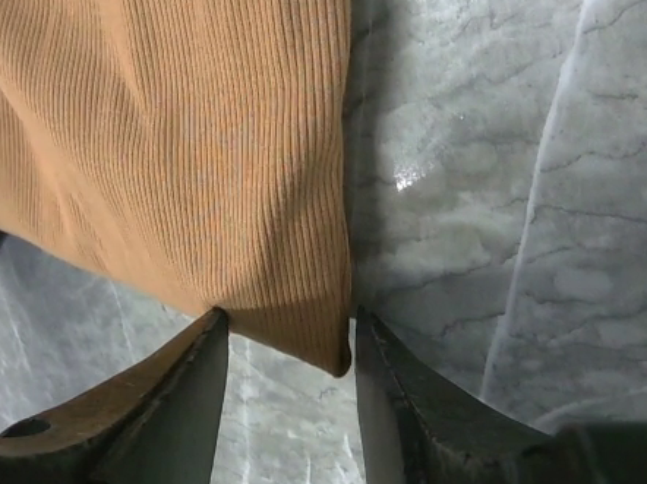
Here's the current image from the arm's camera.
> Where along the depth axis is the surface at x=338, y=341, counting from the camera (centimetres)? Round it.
Somewhere near 14 cm.
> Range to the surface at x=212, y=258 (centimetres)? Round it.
I'd say 14 cm.
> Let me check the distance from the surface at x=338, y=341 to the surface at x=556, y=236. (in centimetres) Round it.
My estimate is 6 cm.
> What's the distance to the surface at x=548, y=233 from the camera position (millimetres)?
The depth is 110 mm.
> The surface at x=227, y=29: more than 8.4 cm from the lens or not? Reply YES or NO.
YES.
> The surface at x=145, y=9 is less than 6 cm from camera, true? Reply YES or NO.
NO.
